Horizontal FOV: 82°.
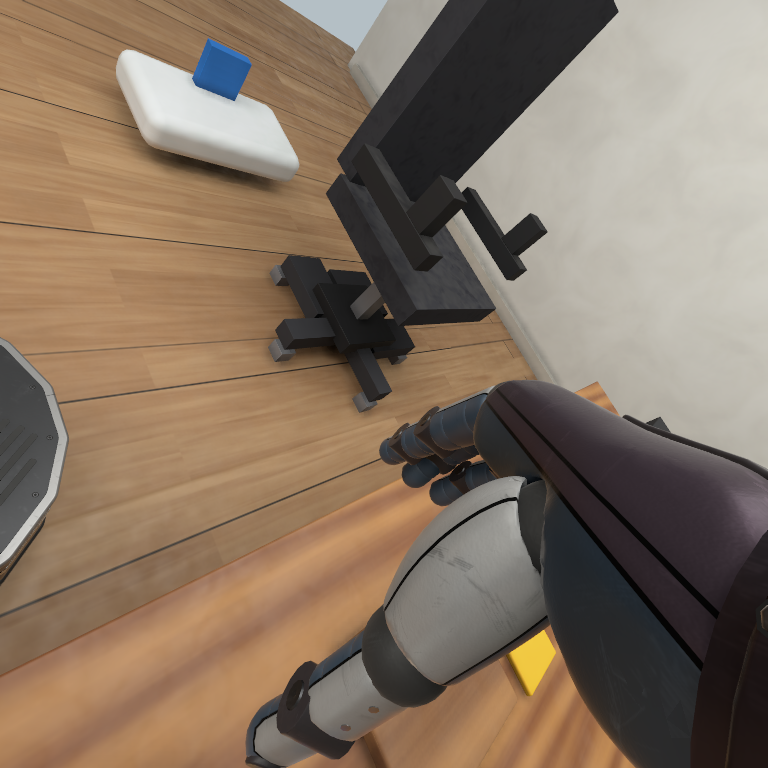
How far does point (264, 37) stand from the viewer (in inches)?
106.32

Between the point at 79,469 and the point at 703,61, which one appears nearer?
the point at 79,469

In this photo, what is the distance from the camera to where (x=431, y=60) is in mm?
1064

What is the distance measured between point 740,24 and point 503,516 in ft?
9.919

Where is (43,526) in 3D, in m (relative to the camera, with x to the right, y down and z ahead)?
(-0.669, 0.280, 0.860)

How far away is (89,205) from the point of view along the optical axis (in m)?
1.292

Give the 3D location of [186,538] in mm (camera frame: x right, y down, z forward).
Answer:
(-458, 358, 1015)

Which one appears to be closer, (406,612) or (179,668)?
(406,612)

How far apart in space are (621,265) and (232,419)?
225.7 centimetres

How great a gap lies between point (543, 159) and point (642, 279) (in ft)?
3.054

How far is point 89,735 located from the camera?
23.9 centimetres

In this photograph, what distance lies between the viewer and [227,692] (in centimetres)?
28.9

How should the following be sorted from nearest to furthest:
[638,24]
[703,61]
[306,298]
[306,298] < [703,61] < [638,24]

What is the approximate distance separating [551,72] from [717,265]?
1.521 meters

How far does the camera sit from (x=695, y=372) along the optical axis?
7.525 ft

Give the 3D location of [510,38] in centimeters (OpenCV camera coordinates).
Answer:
(31.3, -85.5, 108.4)

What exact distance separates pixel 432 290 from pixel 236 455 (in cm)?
72.3

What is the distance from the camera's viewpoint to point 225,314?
141.9 centimetres

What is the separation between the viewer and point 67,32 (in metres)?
1.596

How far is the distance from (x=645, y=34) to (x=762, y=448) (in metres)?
2.170

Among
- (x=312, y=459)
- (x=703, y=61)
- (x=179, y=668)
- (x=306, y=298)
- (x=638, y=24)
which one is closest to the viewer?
(x=179, y=668)

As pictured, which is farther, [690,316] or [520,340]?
[520,340]

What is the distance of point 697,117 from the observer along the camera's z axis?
7.051 ft
